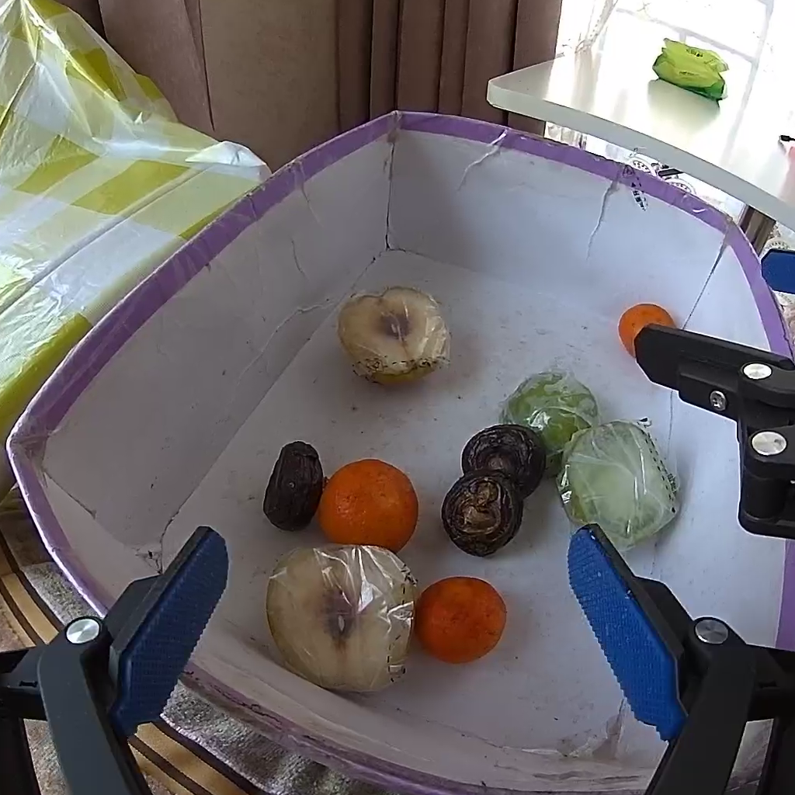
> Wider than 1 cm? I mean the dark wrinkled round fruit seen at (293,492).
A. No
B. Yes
B.
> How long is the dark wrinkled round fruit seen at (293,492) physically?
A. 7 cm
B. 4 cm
B.
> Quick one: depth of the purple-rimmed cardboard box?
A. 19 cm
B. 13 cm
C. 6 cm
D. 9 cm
A.
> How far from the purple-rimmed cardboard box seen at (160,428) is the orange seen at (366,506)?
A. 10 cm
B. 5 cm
A.
